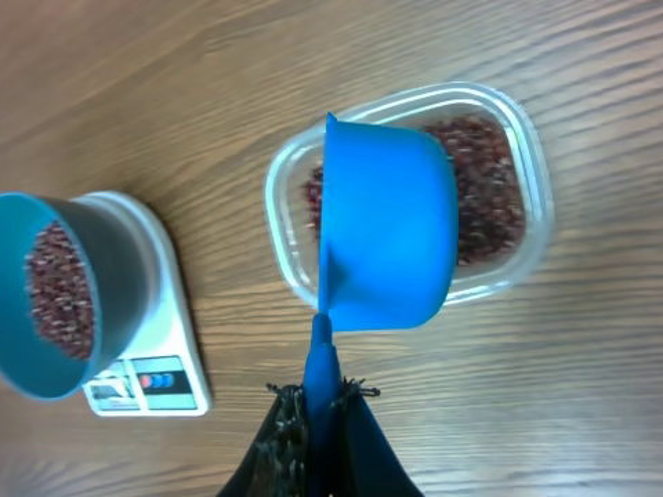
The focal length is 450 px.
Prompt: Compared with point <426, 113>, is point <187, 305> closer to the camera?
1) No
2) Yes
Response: 1

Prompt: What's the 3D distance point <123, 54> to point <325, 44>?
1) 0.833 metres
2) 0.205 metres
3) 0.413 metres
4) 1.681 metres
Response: 2

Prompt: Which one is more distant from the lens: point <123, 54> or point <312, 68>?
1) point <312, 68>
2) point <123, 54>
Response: 2

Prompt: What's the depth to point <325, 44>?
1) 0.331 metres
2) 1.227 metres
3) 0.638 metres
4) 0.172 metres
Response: 1

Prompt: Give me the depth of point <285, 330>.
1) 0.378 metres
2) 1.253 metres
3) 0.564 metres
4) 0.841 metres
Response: 1

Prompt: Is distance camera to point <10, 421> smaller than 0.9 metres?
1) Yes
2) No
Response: 1

